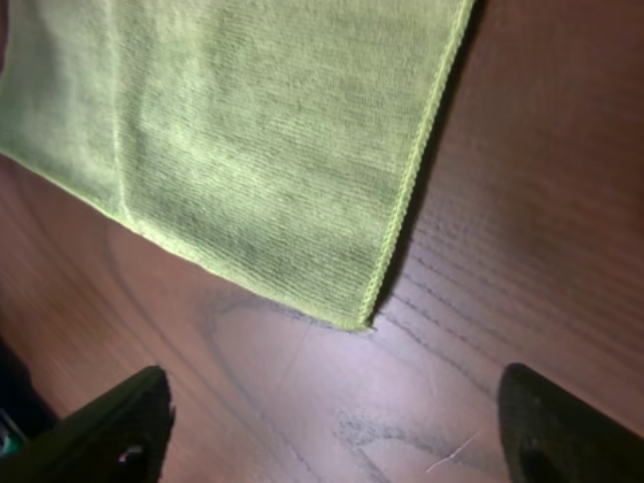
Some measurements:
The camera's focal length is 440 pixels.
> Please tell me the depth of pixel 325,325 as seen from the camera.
Roughly 19.1 centimeters from the viewpoint.
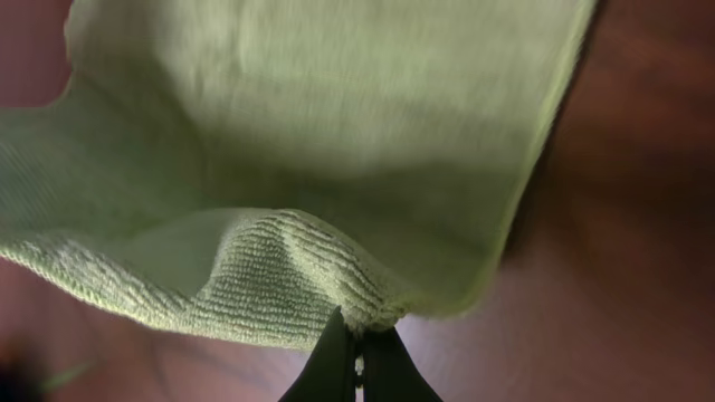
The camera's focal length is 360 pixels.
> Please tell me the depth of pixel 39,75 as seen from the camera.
Roughly 28.4 centimeters from the viewpoint.
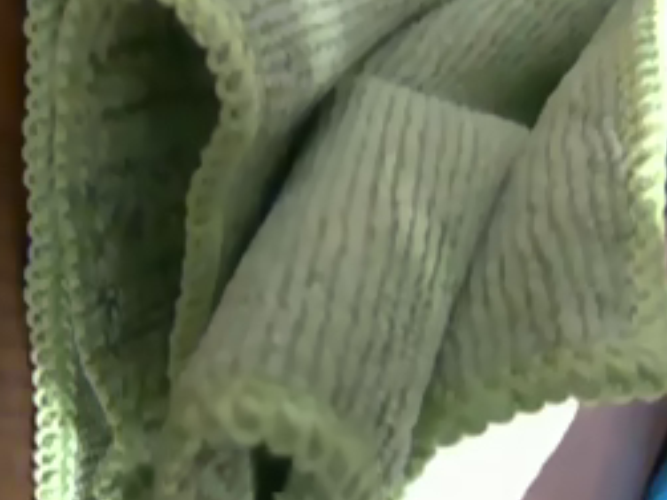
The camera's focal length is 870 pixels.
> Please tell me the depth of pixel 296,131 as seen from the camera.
Roughly 9.1 centimeters from the viewpoint.
